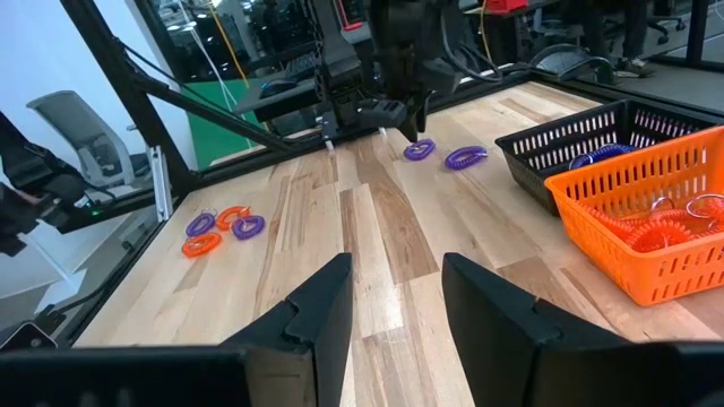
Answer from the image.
- If we only count the gripper's forward direction, how far is the orange basket seen at (674,170) from the fingertips?
- 20.0 cm
- How far is the purple spring keychain seen at (466,156) from the end effector fingertips?
- 42.7 cm
- Is the black basket seen at (637,124) beyond where the jaws end up after a 18 cm advance along their pointing direction?
- Yes
